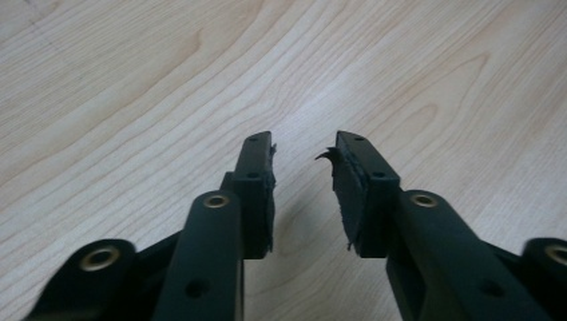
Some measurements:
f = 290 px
> Give the depth of pixel (547, 229) relative to the camera. No need to be exact.
117 millimetres
> Pixel (14, 278) and pixel (530, 84): which one is nearer to the camera?
pixel (14, 278)
> Depth check: is pixel (246, 300) in front of pixel (302, 118) from the camera's point of view? Yes or no?
yes
> depth check: pixel (249, 44) vs pixel (48, 150), which is farther
pixel (249, 44)
> Any idea how far pixel (48, 150) is from pixel (302, 118)? No need to be exact.
127 millimetres
